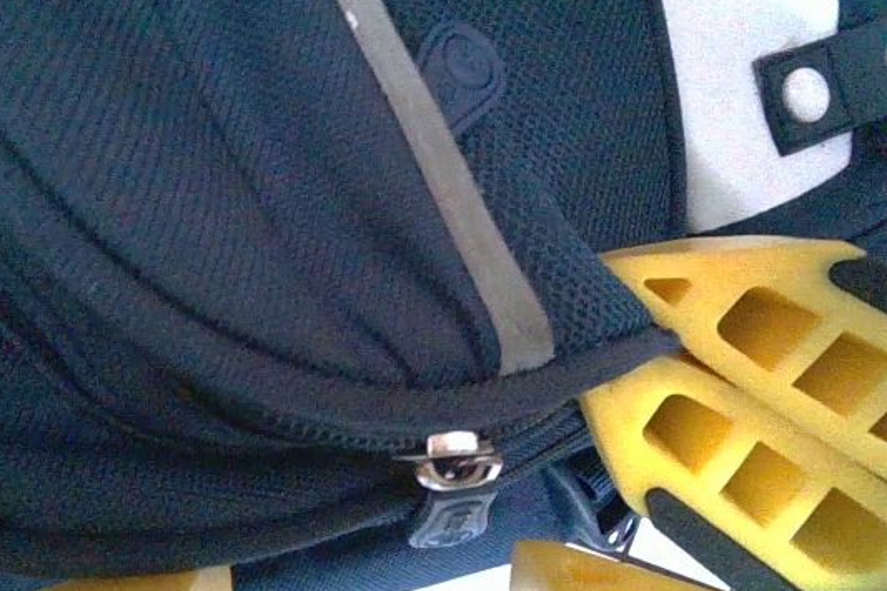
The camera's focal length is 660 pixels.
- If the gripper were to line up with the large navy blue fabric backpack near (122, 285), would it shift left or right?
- Left.
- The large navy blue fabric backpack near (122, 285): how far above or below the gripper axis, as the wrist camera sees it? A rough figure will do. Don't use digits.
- Five centimetres up.
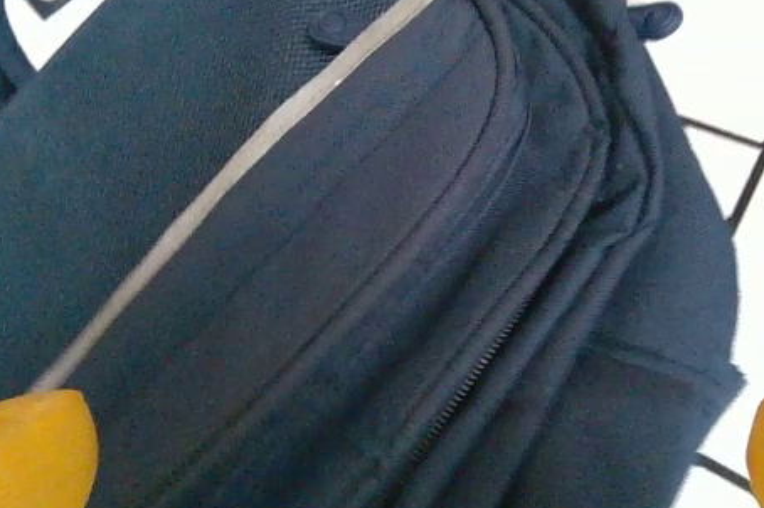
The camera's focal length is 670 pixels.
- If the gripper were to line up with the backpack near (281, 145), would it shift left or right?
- Left.
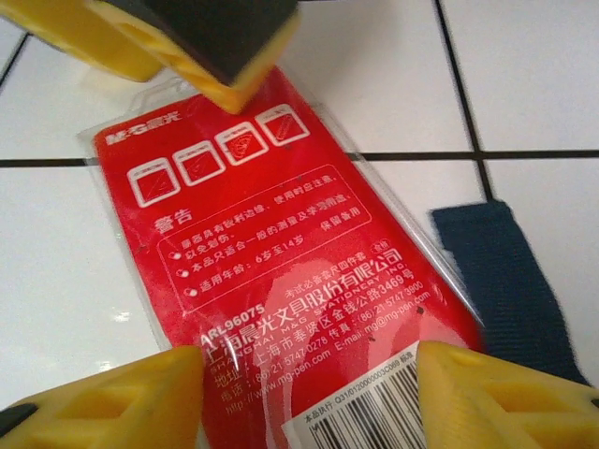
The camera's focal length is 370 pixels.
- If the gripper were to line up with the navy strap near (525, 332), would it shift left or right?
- Right.
